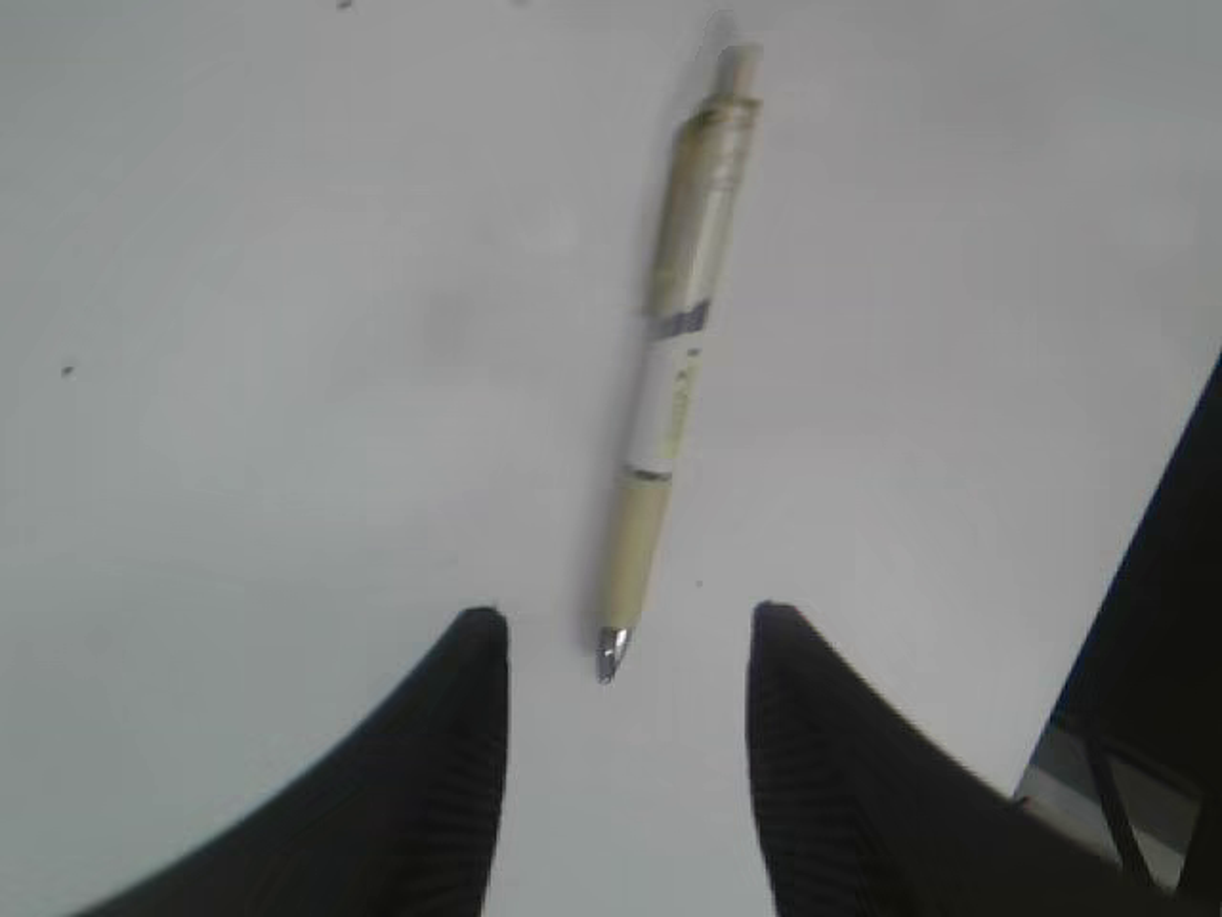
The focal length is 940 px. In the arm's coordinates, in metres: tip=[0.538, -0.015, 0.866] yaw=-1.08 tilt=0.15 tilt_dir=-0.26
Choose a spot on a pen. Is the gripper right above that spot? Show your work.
Pen: at (711, 148)
Going straight down, the gripper lands at: (577, 448)
Error right in the picture ≈ 0.028 m
Error up in the picture ≈ 0.068 m
Picture right, in the arm's axes = (cos(yaw), sin(yaw)) = (cos(-1.08), sin(-1.08)) = (0.471, -0.882)
Picture up, in the arm's axes = (-sin(yaw), cos(yaw)) = (0.882, 0.471)
Move = error right × picture right + error up × picture up = 0.028 × (0.471, -0.882) + 0.068 × (0.882, 0.471) = (0.073, 0.007) m
Goal = tip + move = (0.538, -0.015) + (0.073, 0.007) = (0.611, -0.008) m
Distance to move = √(0.073² + 0.007²) = 0.073 m
Lined up (within 0.02 m)? 0.073 ≥ 0.02, so no
